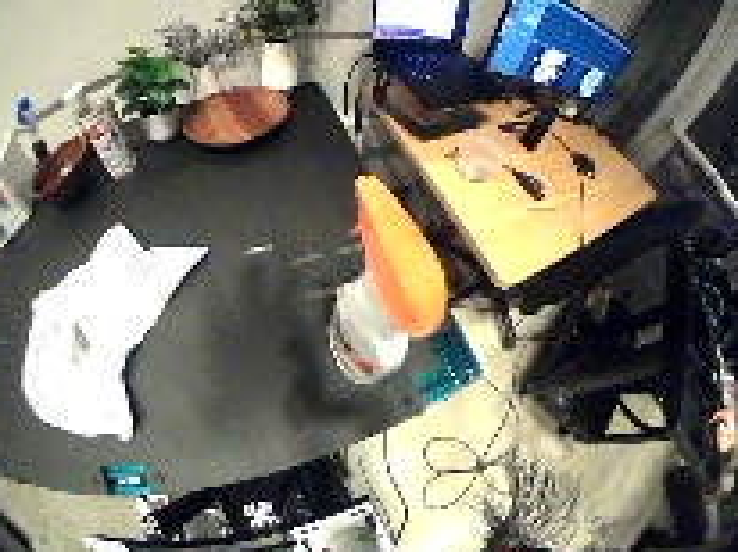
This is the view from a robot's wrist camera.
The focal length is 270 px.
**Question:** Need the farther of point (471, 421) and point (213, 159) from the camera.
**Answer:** point (471, 421)

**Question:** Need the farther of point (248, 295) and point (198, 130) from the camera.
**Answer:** point (198, 130)

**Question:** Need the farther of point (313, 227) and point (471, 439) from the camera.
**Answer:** point (471, 439)

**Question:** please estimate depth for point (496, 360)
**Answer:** roughly 121.3 centimeters

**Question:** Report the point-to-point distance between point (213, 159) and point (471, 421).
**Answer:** roughly 133.1 centimeters

